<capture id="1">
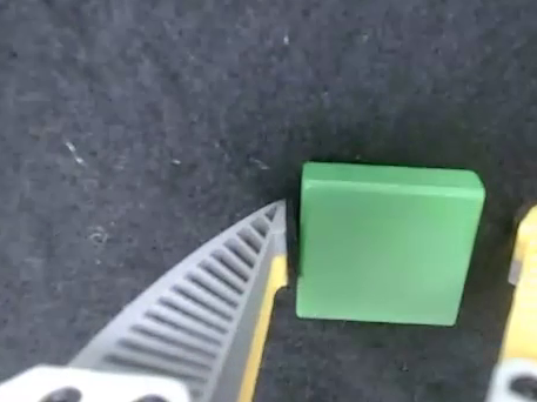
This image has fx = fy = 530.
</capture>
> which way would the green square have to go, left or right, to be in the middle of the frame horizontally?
left
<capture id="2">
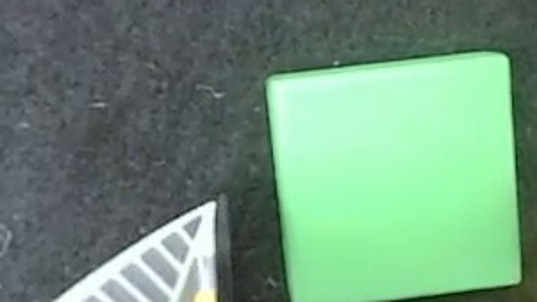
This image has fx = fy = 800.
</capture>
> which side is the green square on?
right
